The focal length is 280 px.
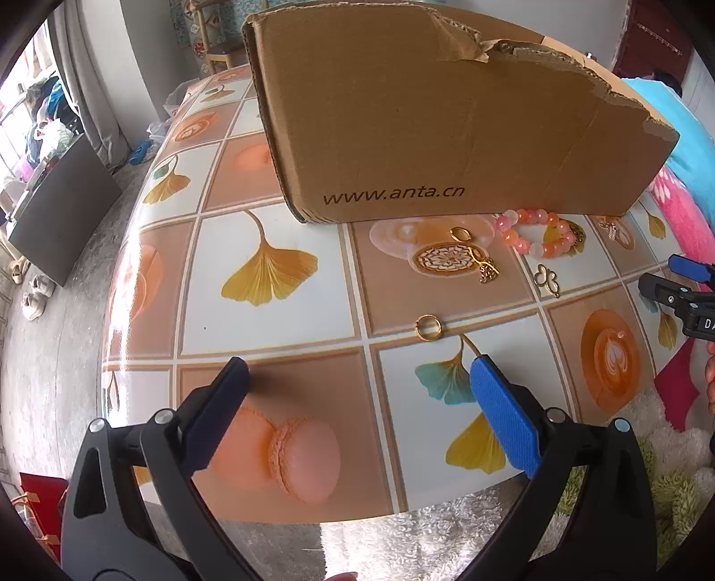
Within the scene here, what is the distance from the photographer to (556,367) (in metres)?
0.111

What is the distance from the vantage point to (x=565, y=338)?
11.8 cm

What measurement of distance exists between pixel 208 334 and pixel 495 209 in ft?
0.591

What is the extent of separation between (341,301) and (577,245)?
6.69 inches

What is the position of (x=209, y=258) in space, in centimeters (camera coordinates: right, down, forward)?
(-8.7, -1.5, 14.3)

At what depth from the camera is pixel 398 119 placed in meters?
0.097

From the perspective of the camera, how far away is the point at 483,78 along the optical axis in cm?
7.7

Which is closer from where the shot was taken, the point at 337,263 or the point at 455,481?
the point at 455,481

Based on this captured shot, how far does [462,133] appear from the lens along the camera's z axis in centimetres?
10.4

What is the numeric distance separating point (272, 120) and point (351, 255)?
7.9 cm

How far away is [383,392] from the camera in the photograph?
0.362 feet

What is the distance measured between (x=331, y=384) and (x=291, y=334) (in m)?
0.030

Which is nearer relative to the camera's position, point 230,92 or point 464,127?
point 464,127

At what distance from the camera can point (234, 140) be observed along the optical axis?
20.5cm

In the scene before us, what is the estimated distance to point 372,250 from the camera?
0.477 ft

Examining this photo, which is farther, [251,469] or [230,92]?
[230,92]

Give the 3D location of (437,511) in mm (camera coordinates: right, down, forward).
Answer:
(33, 97, 83)
